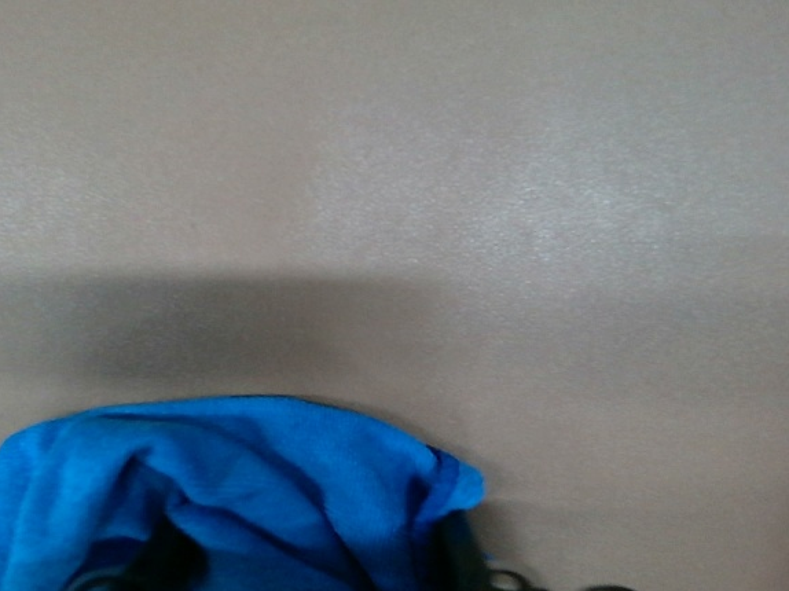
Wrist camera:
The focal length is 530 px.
**Question:** how to center the jaws on the cloth @ column 282, row 474? left or right, up or down, how much
No need to be exact.
**Answer:** 7 mm left and 26 mm up.

